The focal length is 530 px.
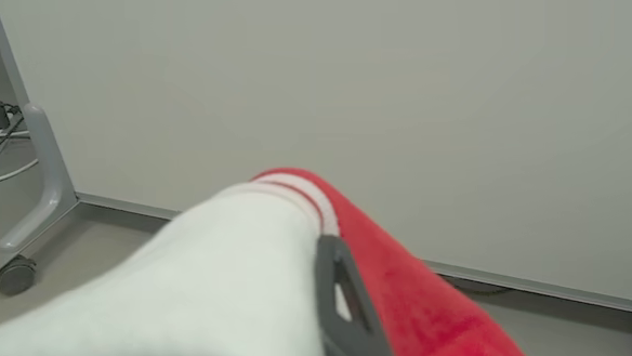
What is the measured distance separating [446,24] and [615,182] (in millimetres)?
263

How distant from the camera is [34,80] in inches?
31.74

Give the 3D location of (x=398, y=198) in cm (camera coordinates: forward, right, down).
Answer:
(70.5, 10.9, 2.8)

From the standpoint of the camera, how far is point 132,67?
731 mm

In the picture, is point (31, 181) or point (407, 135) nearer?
point (407, 135)

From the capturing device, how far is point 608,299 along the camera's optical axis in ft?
2.24

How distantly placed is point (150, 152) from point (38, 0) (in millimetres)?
249

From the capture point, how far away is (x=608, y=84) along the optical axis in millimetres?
546

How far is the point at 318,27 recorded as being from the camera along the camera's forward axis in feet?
2.02

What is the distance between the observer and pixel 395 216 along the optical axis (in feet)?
2.36

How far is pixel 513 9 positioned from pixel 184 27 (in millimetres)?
383

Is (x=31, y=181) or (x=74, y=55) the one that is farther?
(x=31, y=181)

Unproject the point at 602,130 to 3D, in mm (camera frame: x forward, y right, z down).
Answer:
(572, 307, -51)

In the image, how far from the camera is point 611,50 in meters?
0.53

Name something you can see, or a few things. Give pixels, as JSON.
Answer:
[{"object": "cloth", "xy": [446, 347]}]

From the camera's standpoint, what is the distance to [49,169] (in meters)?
0.88

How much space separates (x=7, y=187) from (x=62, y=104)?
390 millimetres

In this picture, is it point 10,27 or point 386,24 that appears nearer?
point 386,24
